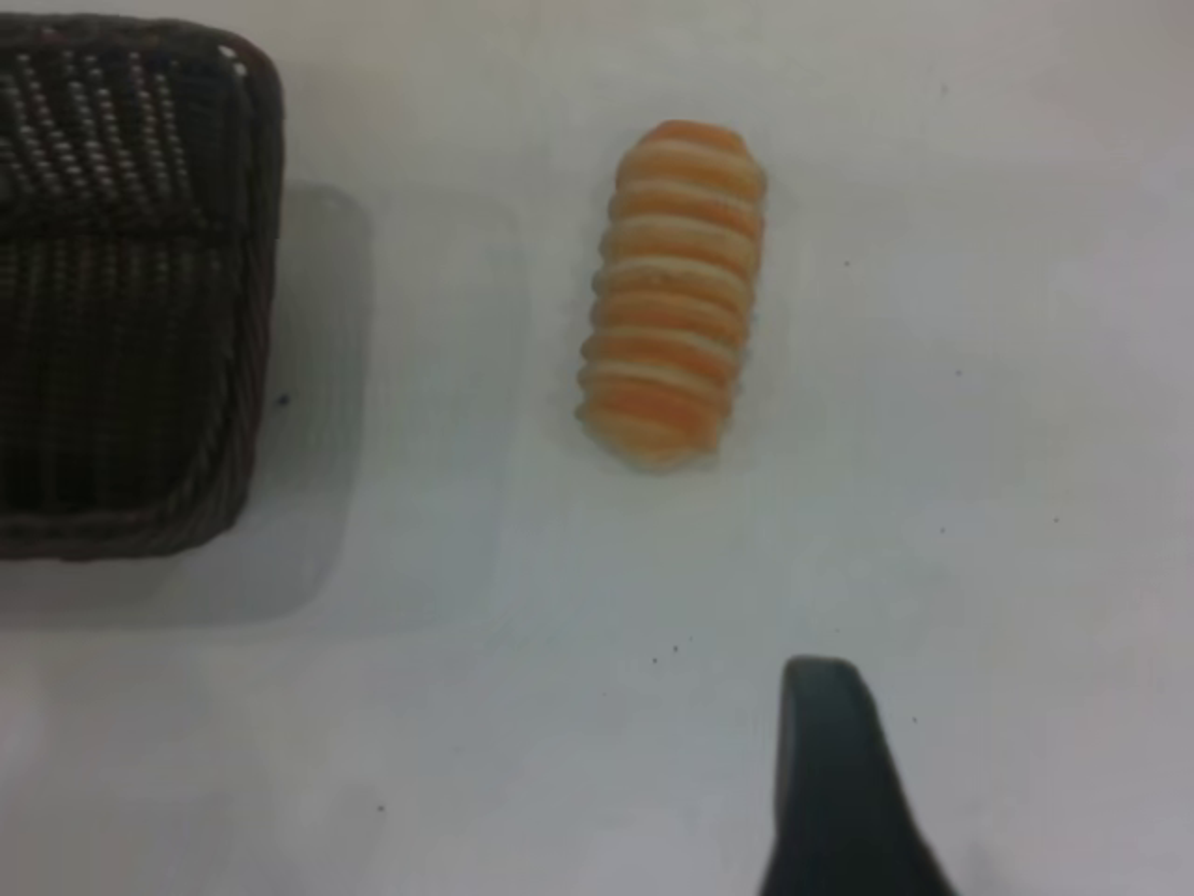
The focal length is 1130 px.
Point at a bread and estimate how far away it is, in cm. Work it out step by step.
Position in the image: (672, 288)
Opposite edges: (645, 467), (702, 123)
Size in the image = sqrt((702 - 645)^2 + (467 - 123)^2) = 349 px
Physical size ≈ 14.4 cm
Depth = focal length * physical size / size in the image = 1130 * 14.4 / 349 = 46.6 cm
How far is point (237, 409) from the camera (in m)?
0.36
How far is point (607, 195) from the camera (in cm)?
49.4
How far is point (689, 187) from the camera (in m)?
0.44
